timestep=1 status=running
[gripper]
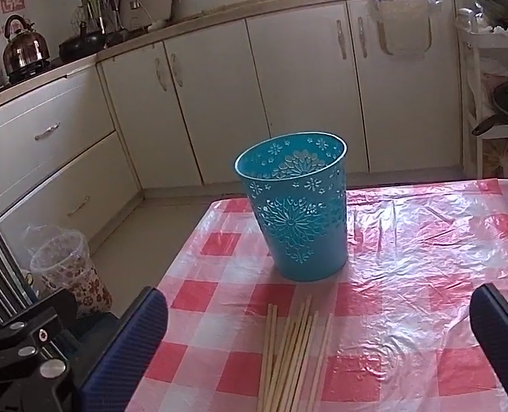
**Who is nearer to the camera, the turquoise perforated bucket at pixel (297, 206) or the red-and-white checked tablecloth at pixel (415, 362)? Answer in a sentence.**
The closer one is the red-and-white checked tablecloth.

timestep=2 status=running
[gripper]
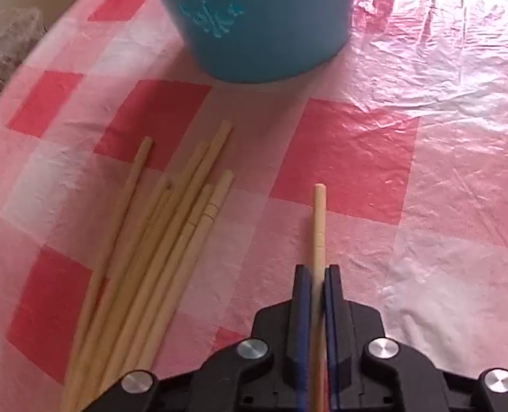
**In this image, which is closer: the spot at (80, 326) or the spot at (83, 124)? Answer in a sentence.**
The spot at (80, 326) is the nearer one.

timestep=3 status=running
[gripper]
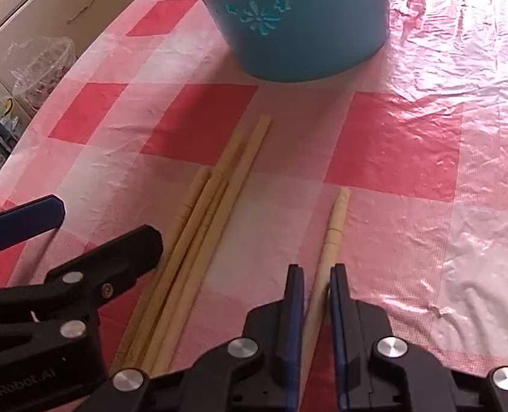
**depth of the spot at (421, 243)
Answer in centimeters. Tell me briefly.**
Around 12.4 cm.

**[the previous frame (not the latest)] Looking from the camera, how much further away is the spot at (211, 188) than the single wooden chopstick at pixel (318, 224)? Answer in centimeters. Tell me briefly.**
2.3 cm, approximately.

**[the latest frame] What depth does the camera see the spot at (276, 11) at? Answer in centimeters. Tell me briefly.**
Maybe 15.2 cm.

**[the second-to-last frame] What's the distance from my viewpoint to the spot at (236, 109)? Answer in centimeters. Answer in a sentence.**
The depth is 18.2 cm.

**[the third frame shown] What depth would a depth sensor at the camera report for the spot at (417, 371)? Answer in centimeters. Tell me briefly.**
6.6 cm.

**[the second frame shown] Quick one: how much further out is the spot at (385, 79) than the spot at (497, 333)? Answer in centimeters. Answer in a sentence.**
I'd say 6.4 cm.

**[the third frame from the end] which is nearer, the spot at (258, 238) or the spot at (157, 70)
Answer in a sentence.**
The spot at (258, 238) is nearer.

